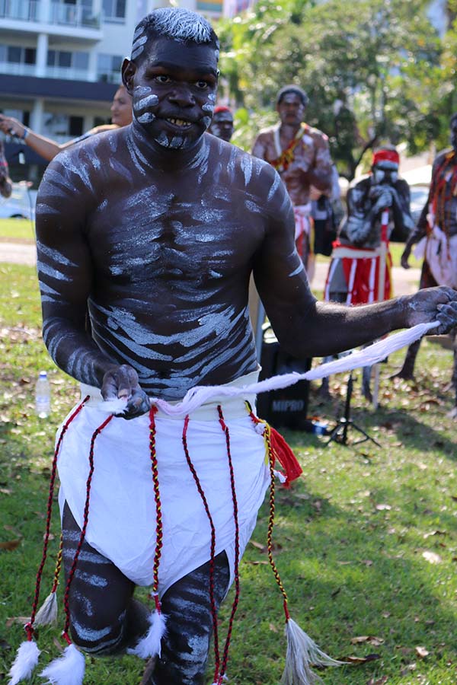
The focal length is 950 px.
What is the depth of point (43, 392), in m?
7.141
